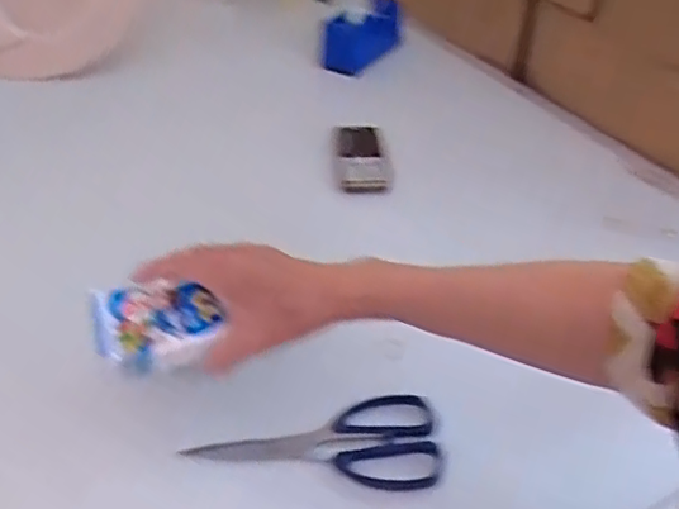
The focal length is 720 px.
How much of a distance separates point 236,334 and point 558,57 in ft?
2.52

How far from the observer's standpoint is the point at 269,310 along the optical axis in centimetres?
47.9

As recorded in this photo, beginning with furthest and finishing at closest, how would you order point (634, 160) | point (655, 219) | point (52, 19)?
point (52, 19) → point (634, 160) → point (655, 219)

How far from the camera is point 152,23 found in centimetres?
110.3

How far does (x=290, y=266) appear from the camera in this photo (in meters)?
0.48

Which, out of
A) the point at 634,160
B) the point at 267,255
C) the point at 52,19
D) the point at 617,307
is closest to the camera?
the point at 617,307

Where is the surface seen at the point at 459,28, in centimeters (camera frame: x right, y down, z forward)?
(22.6, -42.8, 136.6)

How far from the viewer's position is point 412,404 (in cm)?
57.0

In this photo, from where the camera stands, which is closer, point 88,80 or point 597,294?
point 597,294

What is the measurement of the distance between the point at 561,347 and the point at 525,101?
2.325 feet

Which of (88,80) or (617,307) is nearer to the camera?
(617,307)

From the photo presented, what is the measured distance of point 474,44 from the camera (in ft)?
4.59

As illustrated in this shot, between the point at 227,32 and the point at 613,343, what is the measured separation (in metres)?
0.90

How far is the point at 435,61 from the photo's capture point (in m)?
1.13

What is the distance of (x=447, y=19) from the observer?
53.39 inches

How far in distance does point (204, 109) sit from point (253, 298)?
2.442 feet

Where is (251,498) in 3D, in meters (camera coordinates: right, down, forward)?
(-0.085, 0.235, 0.701)

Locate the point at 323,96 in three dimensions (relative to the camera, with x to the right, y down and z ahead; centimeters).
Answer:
(-2.6, -25.4, 116.8)

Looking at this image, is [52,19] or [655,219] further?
[52,19]

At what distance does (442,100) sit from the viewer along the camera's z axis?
1.12 meters

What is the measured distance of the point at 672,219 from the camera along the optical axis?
2.716 ft

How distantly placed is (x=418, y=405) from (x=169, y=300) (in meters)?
0.21

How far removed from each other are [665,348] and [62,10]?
99.6 centimetres
